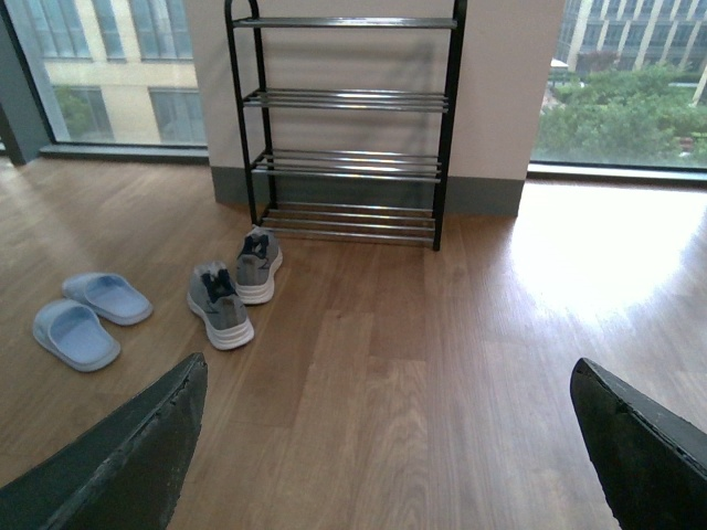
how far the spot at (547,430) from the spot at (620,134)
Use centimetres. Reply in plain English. The distance from the spot at (547,430) to the spot at (620,134) is 111.4 cm.
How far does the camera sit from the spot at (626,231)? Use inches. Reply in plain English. The distance from the camera to the spot at (626,231) is 48.9 in.
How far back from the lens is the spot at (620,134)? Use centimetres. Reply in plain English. From the lens, the spot at (620,134) is about 138.2 cm away.
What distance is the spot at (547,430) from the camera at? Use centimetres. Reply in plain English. In camera coordinates, the spot at (547,430) has a depth of 68.6 cm.
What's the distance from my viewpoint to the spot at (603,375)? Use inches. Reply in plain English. The estimated depth of the spot at (603,375) from the camera is 3.5 in.
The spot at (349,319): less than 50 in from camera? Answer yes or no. Yes.
